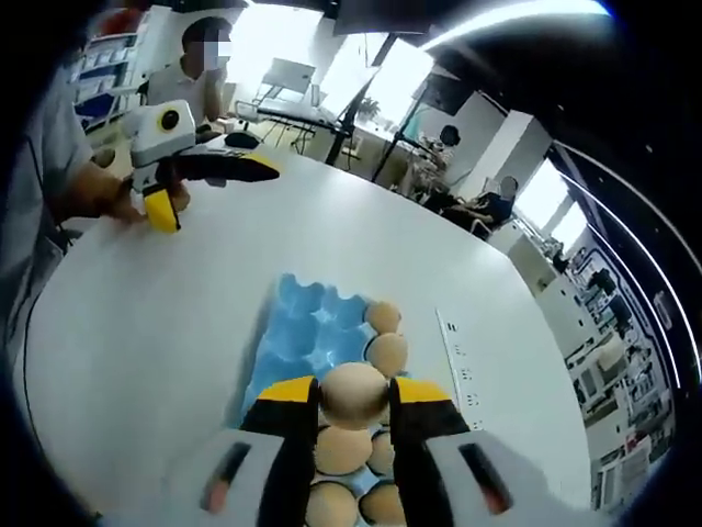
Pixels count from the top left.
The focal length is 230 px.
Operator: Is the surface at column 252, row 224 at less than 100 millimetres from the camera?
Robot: no
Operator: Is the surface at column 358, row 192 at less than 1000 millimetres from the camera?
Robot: yes
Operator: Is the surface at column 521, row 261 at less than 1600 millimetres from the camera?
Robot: no
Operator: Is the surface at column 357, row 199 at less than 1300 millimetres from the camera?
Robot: yes
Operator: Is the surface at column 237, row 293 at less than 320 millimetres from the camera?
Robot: yes
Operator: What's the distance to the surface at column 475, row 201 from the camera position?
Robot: roughly 193.5 centimetres
